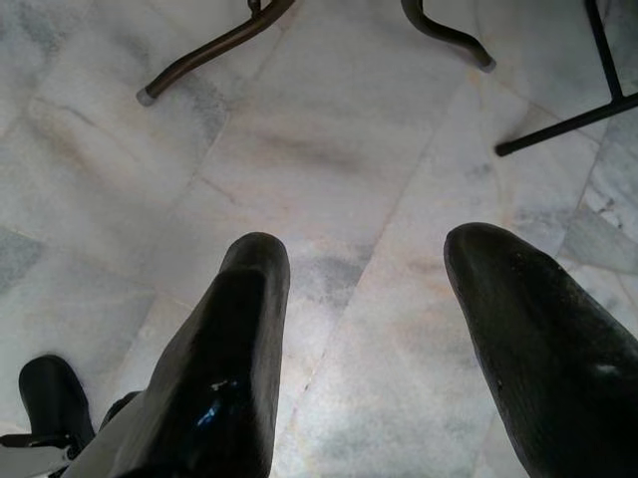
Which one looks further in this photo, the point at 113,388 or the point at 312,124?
the point at 312,124

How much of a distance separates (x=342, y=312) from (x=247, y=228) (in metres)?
0.206

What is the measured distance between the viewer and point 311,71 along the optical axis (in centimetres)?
69.9

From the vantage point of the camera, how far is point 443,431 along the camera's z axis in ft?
2.167

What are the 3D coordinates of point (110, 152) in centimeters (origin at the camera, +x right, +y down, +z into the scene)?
(-33.8, -13.1, 62.8)

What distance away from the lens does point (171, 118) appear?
0.649 metres

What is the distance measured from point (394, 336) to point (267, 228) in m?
0.275

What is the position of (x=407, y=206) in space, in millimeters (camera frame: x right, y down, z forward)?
(147, -50, 701)

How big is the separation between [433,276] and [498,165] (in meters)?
0.251

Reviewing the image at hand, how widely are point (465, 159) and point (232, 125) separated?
419 mm

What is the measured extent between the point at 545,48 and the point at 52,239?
980 millimetres

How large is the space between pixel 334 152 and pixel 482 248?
2.043 feet

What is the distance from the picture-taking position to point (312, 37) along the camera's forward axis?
2.316 ft

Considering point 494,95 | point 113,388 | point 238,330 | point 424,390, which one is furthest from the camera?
point 494,95

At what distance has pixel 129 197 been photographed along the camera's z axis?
62.5cm

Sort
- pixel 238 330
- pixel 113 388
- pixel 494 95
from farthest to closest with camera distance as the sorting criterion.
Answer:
pixel 494 95 > pixel 113 388 > pixel 238 330

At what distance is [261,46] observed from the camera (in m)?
0.687

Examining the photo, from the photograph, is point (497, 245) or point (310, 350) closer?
point (497, 245)

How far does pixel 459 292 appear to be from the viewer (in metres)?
0.095

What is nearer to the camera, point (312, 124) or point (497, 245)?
point (497, 245)

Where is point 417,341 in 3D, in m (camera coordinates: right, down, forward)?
(0.157, 0.178, 0.673)

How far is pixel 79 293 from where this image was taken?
598 millimetres

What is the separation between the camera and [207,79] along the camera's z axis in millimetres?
665
